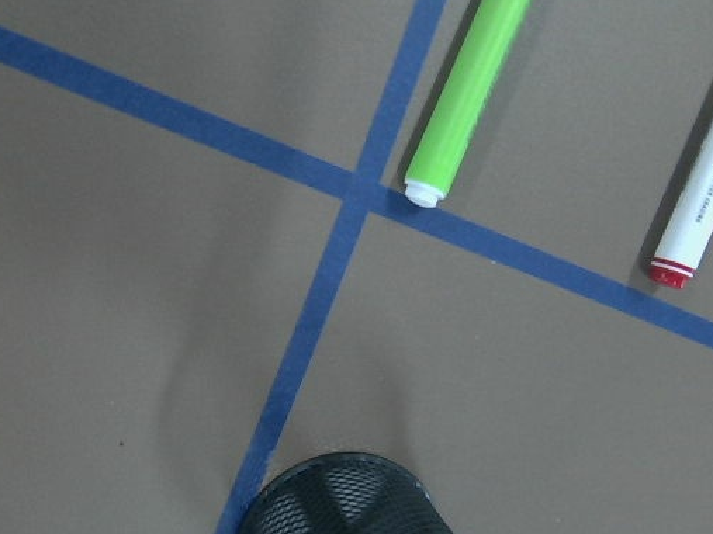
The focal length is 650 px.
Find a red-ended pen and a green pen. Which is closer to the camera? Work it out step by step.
Red-ended pen: pixel (681, 248), depth: about 24.6 cm
Green pen: pixel (432, 170), depth: about 22.0 cm
Depths: 22.0 < 24.6
Closer: green pen
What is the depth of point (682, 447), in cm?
28.4
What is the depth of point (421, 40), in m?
0.222
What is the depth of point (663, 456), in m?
0.282
